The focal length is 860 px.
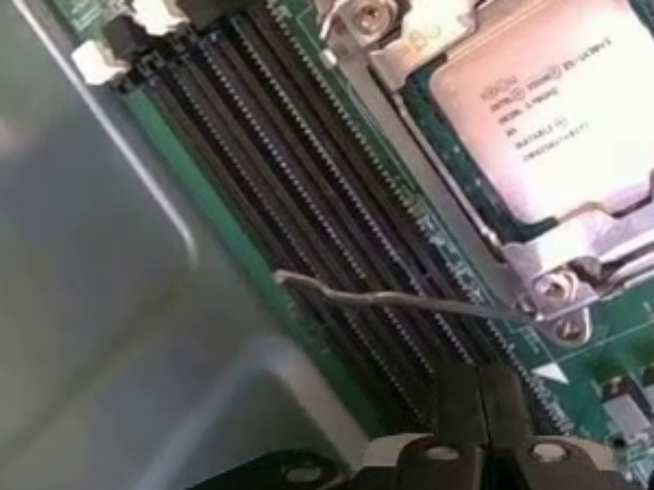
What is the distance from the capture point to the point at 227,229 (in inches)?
8.30

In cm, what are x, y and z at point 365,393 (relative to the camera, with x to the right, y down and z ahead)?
(1.0, 3.6, 21.9)

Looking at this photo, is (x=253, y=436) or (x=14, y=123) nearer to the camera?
(x=14, y=123)

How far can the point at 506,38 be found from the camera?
0.519 feet

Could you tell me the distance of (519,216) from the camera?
0.17 metres

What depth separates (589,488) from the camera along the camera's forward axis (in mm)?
101

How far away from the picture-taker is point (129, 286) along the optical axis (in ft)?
0.62

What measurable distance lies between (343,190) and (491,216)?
1.33 inches

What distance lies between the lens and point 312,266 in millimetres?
205

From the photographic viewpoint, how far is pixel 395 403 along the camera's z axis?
0.709 feet

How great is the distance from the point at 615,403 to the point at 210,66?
0.381ft

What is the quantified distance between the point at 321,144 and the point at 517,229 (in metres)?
0.05

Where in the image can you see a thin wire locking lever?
(380, 299)

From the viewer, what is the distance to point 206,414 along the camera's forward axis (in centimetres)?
19.4

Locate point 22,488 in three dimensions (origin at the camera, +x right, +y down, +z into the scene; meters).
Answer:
(-0.051, 0.040, 0.154)

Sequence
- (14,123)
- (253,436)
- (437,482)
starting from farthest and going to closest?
(253,436) > (14,123) > (437,482)

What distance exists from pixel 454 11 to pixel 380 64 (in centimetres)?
1.9

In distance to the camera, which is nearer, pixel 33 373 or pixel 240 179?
pixel 33 373
